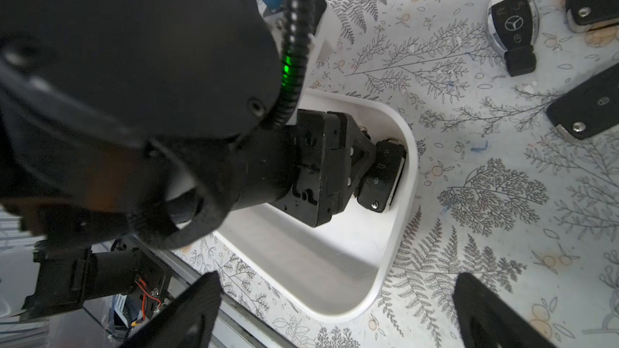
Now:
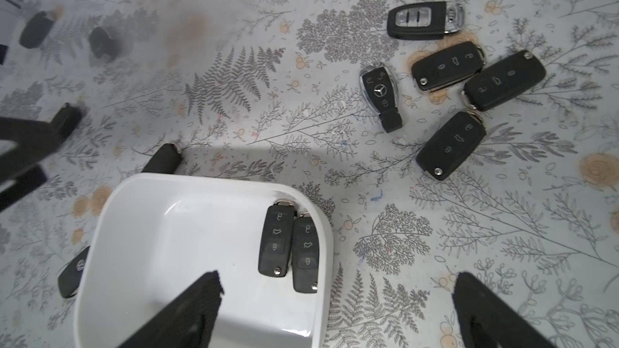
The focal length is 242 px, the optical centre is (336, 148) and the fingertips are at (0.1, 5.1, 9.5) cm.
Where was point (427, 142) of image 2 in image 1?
[566, 94]
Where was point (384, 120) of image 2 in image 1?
[510, 60]
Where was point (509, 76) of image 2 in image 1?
out of view
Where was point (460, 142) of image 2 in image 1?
out of view
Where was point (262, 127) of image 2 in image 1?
[363, 60]
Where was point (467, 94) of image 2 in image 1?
out of view
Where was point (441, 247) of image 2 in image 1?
[556, 220]
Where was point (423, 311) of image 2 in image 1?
[512, 284]
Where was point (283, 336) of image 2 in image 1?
[350, 257]
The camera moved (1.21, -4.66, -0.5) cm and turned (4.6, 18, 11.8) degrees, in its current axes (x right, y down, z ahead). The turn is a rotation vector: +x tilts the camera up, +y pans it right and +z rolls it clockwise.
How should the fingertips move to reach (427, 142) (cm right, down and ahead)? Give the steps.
Same point in image 1: (566, 94)
Lens distortion: small
With the camera's turn undone = (566, 94) rotated by (-4.6, -18, -11.8) degrees = (440, 93)
Shift in y = 93 - 142 = -49 px
Pixels from centre = 93 - 148 = -55 px
Depth = (focal length * move down - pixels from centre * move ahead) / shift = (242 * (-4.66) - (-55) * (-0.5)) / (-49) = (-1127.72 - 27.5) / (-49) = -1155.22 / (-49) = 23.6 cm
Right of the camera = (x - centre x) * depth / focal length = (427 - 336) * 23.6 / 242 = 8.9 cm
Down from the camera = (y - centre y) * depth / focal length = (142 - 148) * 23.6 / 242 = -0.6 cm
From the fingertips = (right, down, depth) - fingertips = (8.9, -0.6, 23.6) - (0.1, 5.1, 9.5) = (8.8, -5.7, 14.1) cm
Between the fingers? no
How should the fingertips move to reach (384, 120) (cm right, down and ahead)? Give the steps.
Same point in image 1: (510, 60)
Lens distortion: small
With the camera's turn undone = (510, 60) rotated by (-4.6, -18, -11.8) degrees = (396, 71)
Shift in y = 71 - 120 = -49 px
Pixels from centre = 71 - 148 = -77 px
Depth = (focal length * move down - pixels from centre * move ahead) / shift = (242 * (-4.66) - (-77) * (-0.5)) / (-49) = (-1127.72 - 38.5) / (-49) = -1166.22 / (-49) = 23.8 cm
Right of the camera ~ 4.7 cm
Down from the camera ~ -2.5 cm
From the fingertips = (right, down, depth) - fingertips = (4.7, -2.5, 23.8) - (0.1, 5.1, 9.5) = (4.6, -7.6, 14.3) cm
Between the fingers? no
